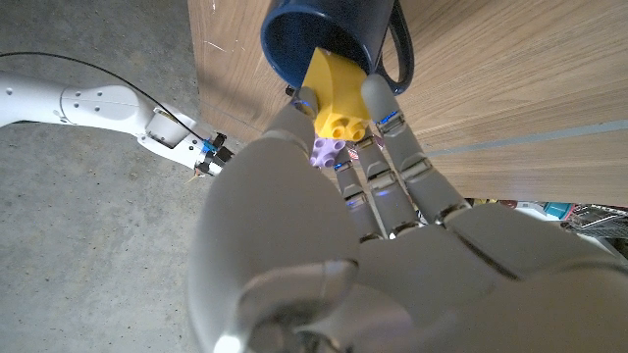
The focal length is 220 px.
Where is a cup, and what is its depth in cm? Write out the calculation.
Location: (319, 28)
Endpoints: (262, 47), (411, 47)
Size in the image = 411 - 262 = 149 px
Actual size ≈ 12.1 cm
Distance from the camera = focal length × actual size / size in the image = 220 × 12.1 / 149 = 17.9 cm
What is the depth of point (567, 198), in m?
0.429
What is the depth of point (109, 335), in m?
0.721
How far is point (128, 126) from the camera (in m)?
0.374
